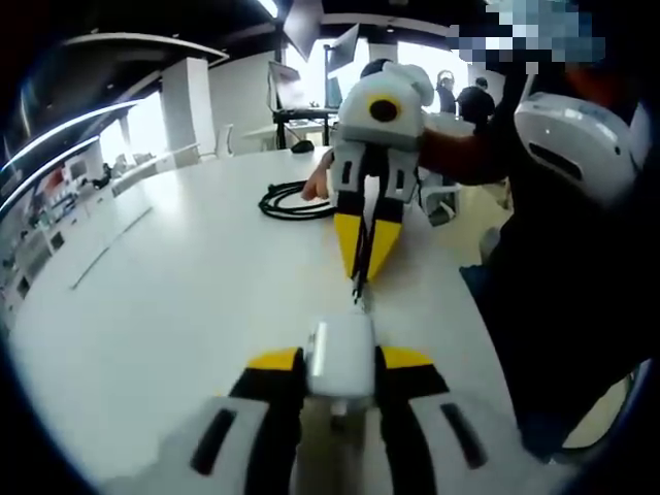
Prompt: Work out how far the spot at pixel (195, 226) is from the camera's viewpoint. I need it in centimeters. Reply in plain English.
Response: It's about 28.1cm away.

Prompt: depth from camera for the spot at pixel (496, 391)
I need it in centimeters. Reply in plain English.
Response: About 8.9cm.

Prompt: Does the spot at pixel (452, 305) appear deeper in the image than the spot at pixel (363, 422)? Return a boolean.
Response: true

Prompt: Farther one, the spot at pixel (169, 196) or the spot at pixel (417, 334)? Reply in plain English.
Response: The more distant is the spot at pixel (169, 196).

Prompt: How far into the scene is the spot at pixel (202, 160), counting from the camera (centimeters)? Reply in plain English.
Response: 280.2cm.

